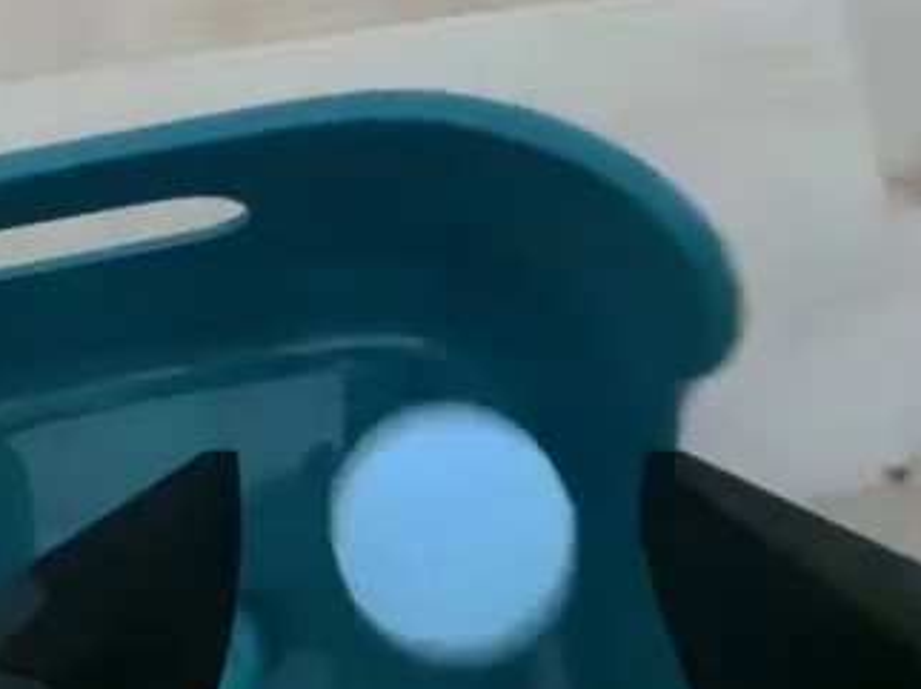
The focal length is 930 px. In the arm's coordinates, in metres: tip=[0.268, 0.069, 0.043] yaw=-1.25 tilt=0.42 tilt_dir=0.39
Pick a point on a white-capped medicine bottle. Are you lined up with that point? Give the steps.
White-capped medicine bottle: pixel (447, 524)
Going straight down, the gripper lands at: (447, 495)
Error right in the picture ≈ -0.001 m
Error up in the picture ≈ -0.002 m
Picture right, in the arm's axes = (cos(yaw), sin(yaw)) = (cos(-1.25), sin(-1.25)) = (0.315, -0.949)
Picture up, in the arm's axes = (-sin(yaw), cos(yaw)) = (0.949, 0.315)
Move = error right × picture right + error up × picture up = -0.001 × (0.315, -0.949) + (-0.002) × (0.949, 0.315) = (-0.002, 0.000) m
Target = tip + move = (0.268, 0.069) + (-0.002, 0.000) = (0.266, 0.069) m
Distance to move = √((-0.002)² + 0.000²) = 0.002 m
Lined up (within 0.02 m)? 0.002 < 0.02, so yes
